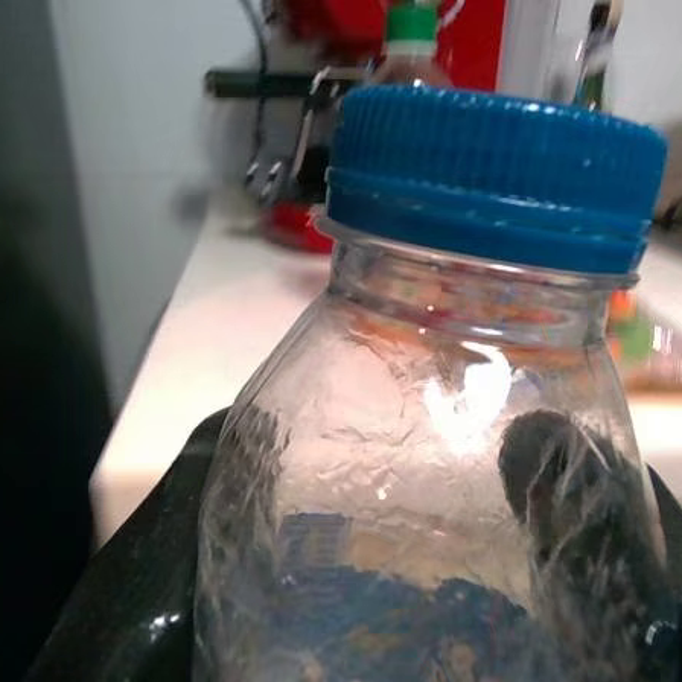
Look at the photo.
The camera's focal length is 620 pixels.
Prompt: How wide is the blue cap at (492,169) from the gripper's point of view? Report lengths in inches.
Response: Probably around 0.6 in.

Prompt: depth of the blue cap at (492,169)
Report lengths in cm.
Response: The camera is 5.9 cm from the blue cap at (492,169).

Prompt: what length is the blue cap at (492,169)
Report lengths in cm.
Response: It measures roughly 3.4 cm.

